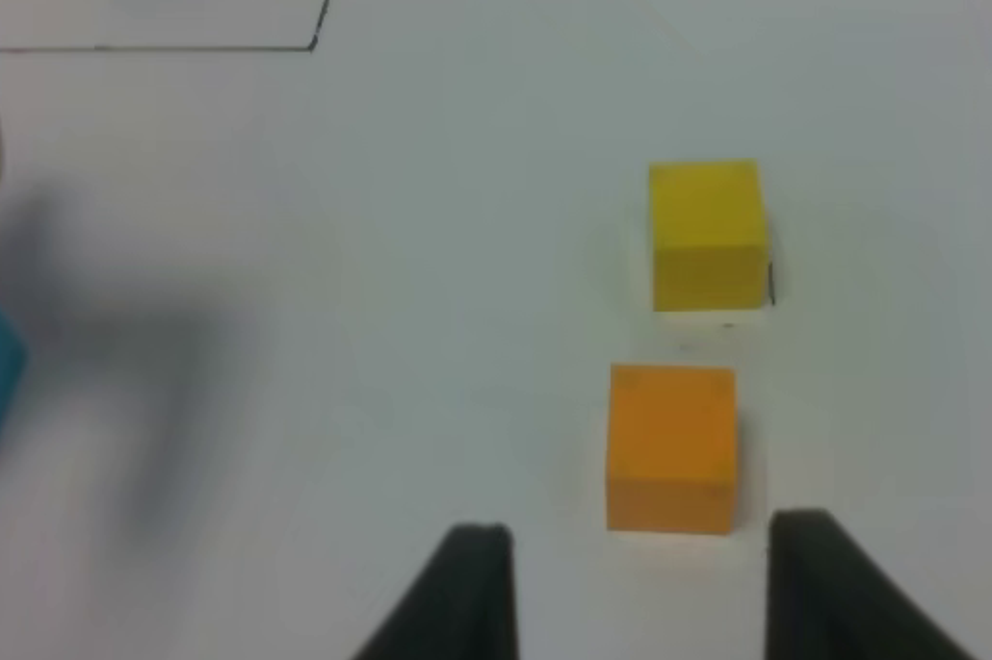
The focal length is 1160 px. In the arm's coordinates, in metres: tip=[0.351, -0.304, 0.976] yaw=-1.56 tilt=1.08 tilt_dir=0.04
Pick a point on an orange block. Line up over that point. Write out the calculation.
Orange block: pixel (673, 445)
Where the gripper would land: below the image
Error right in the image ≈ 0.009 m
Error up in the image ≈ 0.138 m
Image right, in the arm's axes = (cos(yaw), sin(yaw)) = (cos(-1.56), sin(-1.56)) = (0.011, -1.000)
Image up, in the arm's axes = (-sin(yaw), cos(yaw)) = (1.000, 0.011)
Move = error right * image right + error up * image up = 0.009 * (0.011, -1.000) + 0.138 * (1.000, 0.011) = (0.138, -0.007) m
Goal = tip + move = (0.351, -0.304) + (0.138, -0.007) = (0.489, -0.311) m
Length of the move = sqrt(0.138^2 + (-0.007)^2) = 0.138 m
Lined up to begin with (within 0.02 m)? 0.138 >= 0.02, so no
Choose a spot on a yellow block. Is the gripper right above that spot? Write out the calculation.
Yellow block: pixel (707, 235)
Where the gripper would land: below the image
Error right in the image ≈ 0.027 m
Error up in the image ≈ 0.220 m
Image right, in the arm's axes = (cos(yaw), sin(yaw)) = (cos(-1.56), sin(-1.56)) = (0.011, -1.000)
Image up, in the arm's axes = (-sin(yaw), cos(yaw)) = (1.000, 0.011)
Move = error right * image right + error up * image up = 0.027 * (0.011, -1.000) + 0.220 * (1.000, 0.011) = (0.220, -0.025) m
Goal = tip + move = (0.351, -0.304) + (0.220, -0.025) = (0.571, -0.329) m
Length of the move = sqrt(0.220^2 + (-0.025)^2) = 0.221 m
Lined up (within 0.02 m)? 0.221 >= 0.02, so no
